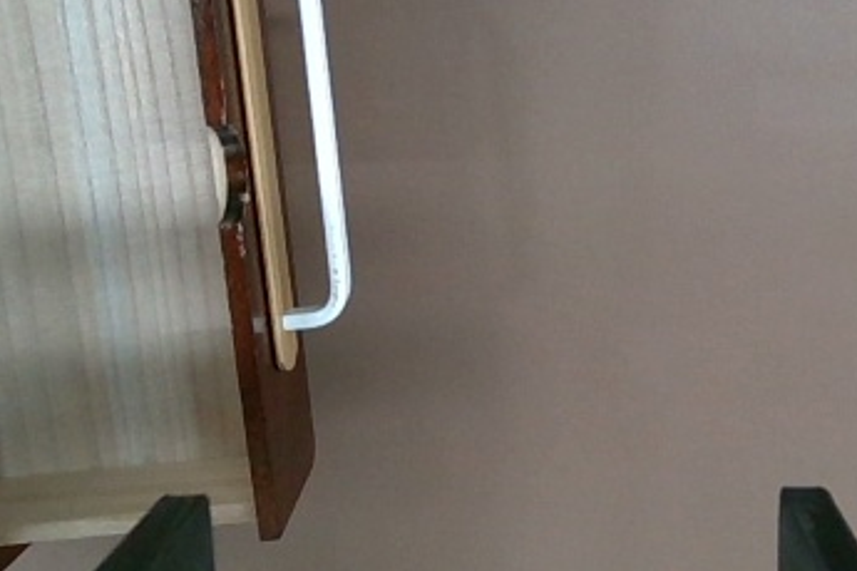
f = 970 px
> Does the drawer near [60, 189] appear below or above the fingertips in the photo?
above
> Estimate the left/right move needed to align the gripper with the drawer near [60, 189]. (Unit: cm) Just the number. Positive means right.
-20.8
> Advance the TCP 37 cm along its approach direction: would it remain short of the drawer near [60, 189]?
no
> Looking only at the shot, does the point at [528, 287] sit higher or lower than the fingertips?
higher
